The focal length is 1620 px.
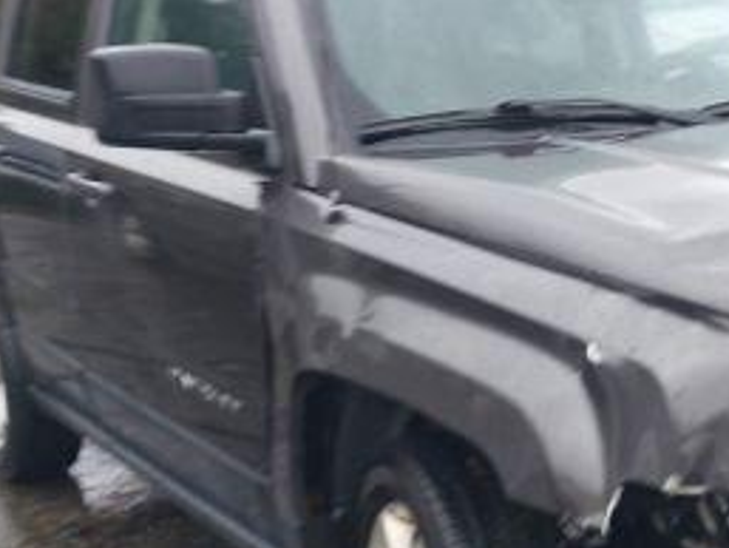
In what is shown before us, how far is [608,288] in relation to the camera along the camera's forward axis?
269 cm

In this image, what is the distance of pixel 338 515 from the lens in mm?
3551

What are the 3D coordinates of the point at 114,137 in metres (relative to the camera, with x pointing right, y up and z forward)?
(-0.54, 0.29, 3.67)

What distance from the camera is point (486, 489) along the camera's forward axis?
3.01m

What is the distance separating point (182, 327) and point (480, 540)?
4.87ft

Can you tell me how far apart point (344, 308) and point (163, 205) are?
1038 millimetres

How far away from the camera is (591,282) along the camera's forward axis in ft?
8.94

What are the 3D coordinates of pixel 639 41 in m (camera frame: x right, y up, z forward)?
(0.67, 0.57, 3.96)

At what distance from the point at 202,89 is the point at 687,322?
1491 millimetres

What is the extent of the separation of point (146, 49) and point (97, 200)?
1.10 metres

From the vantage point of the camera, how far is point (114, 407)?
490 cm

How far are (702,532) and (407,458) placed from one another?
2.12ft

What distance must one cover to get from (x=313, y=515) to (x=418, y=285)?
2.50 ft

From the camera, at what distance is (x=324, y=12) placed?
376 centimetres

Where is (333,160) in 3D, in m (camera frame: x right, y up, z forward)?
(-0.06, 0.24, 3.50)

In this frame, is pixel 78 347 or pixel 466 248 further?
pixel 78 347

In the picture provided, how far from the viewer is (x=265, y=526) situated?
12.7 ft

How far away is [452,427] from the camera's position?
9.37 ft

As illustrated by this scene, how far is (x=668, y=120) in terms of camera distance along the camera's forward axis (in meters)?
3.66
